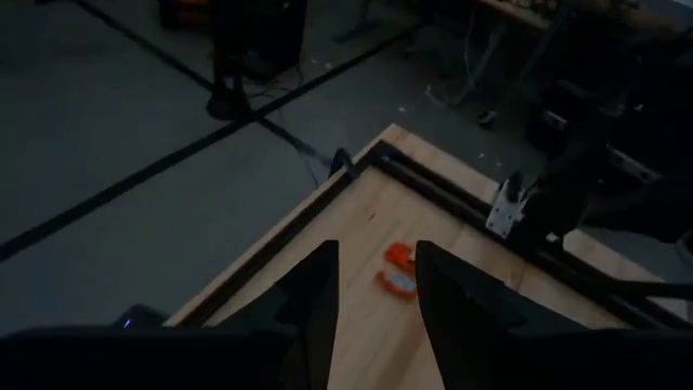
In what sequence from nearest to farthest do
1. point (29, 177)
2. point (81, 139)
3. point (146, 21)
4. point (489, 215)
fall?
point (489, 215) < point (29, 177) < point (81, 139) < point (146, 21)

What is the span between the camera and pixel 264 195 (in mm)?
1803

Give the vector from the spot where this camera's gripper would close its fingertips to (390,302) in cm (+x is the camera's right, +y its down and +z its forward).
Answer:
(6.0, 15.7, 48.4)

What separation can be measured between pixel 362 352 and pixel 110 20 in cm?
312.8

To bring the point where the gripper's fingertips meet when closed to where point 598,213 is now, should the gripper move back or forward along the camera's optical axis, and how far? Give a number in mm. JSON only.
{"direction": "forward", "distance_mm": 139}

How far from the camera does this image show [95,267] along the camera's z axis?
1370mm

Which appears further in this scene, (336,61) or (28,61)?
(336,61)

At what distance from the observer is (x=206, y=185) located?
175.9cm

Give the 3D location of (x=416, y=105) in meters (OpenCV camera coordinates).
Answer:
(0.533, -0.737, 2.773)

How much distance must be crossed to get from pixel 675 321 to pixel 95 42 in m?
3.149

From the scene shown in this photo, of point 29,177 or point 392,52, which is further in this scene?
point 392,52

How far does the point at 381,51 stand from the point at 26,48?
2601mm

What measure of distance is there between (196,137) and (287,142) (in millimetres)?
511

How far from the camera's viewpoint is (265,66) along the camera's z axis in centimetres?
248.7

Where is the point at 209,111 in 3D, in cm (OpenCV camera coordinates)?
(-85.4, -53.8, 214.1)

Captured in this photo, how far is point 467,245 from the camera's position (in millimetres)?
719

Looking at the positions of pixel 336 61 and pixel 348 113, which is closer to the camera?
pixel 348 113

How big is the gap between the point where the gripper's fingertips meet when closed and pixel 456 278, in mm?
34

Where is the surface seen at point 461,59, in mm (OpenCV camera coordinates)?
(1064, -1317, 3290)

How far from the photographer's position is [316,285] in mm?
74

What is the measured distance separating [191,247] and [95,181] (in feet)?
1.932

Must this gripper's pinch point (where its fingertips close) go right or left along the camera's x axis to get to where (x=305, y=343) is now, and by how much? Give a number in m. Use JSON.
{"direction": "left", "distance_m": 0.017}

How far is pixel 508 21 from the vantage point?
101.59 inches

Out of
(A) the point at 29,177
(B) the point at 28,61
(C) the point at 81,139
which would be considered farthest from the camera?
(B) the point at 28,61

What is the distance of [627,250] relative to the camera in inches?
88.81

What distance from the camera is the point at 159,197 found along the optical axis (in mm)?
1645

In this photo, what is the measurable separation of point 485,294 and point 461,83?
3.397 m
